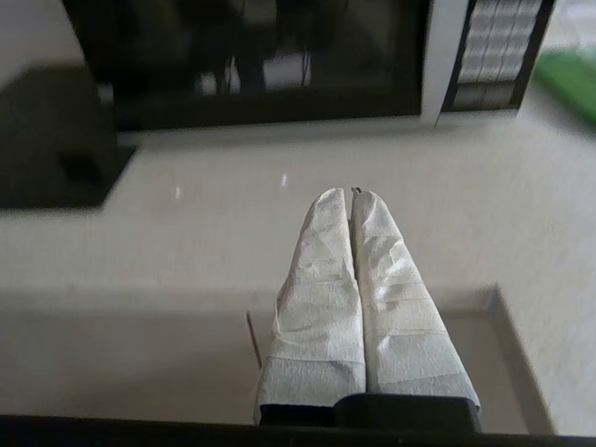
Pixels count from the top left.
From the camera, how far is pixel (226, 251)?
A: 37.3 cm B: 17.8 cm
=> A
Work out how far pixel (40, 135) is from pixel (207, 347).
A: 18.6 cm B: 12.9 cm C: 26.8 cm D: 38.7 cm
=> D
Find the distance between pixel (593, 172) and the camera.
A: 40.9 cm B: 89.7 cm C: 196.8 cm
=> A
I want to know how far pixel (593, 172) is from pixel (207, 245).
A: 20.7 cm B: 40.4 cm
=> B
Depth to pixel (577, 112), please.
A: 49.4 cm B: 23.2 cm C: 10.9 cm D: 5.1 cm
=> A
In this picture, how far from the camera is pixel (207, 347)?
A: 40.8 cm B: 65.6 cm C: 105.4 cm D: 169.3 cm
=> A
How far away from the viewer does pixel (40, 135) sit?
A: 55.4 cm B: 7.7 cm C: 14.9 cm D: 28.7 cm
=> A
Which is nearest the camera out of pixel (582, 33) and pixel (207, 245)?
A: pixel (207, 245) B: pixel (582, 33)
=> A
